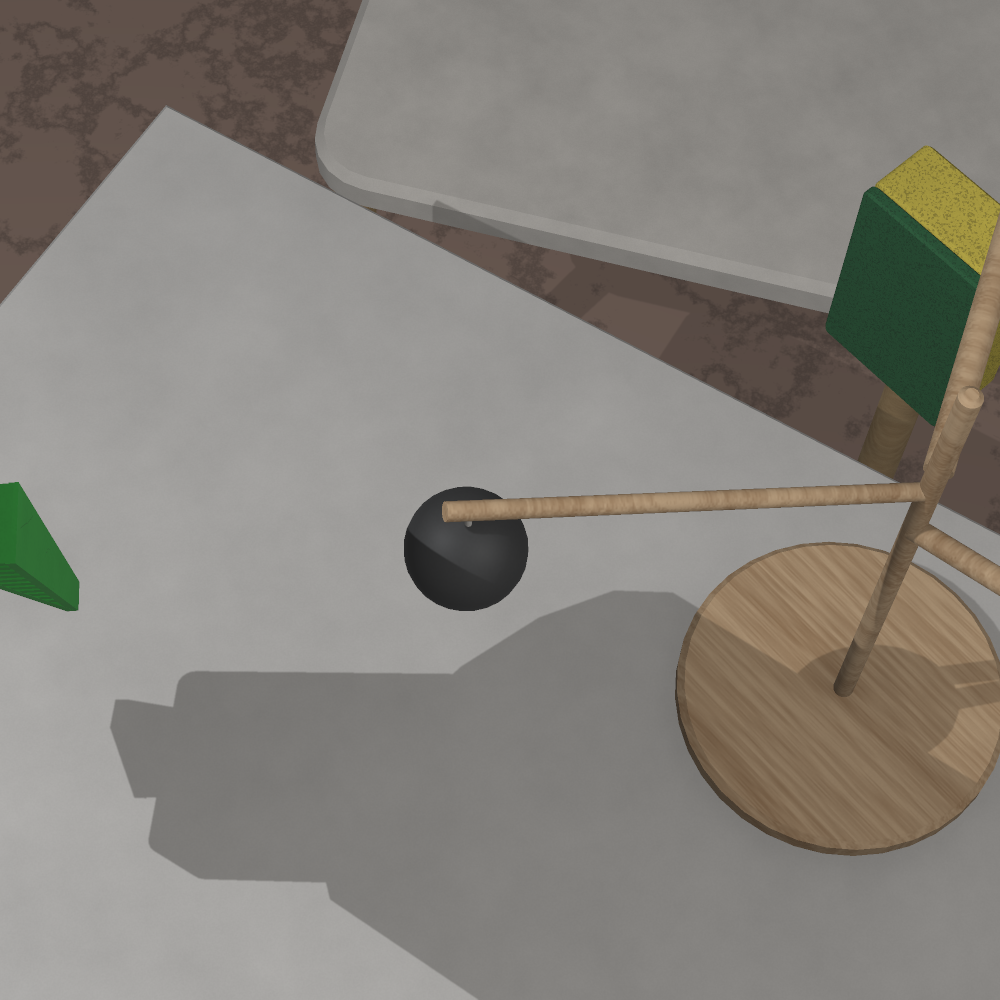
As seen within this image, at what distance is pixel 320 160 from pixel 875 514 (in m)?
0.54

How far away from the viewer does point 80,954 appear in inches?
35.29

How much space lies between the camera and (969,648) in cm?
95.6

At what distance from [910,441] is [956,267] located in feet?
3.29

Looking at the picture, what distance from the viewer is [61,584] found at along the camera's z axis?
0.76 meters

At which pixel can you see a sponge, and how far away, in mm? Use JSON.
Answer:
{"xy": [915, 278], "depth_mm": 879}

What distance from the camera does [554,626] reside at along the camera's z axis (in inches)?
38.18

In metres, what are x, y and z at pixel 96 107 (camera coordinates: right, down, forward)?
(-0.361, -0.351, 1.976)

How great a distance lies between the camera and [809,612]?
0.96 m

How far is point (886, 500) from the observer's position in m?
0.78

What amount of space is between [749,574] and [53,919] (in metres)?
0.33

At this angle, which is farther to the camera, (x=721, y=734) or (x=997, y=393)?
(x=997, y=393)

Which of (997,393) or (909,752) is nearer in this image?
(909,752)

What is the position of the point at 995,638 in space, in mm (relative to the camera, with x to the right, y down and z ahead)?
(218, 61, 973)

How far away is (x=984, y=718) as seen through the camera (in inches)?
37.04

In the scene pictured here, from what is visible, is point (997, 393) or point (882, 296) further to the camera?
point (997, 393)

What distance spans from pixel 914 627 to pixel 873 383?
0.93m

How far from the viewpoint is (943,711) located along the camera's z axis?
942mm
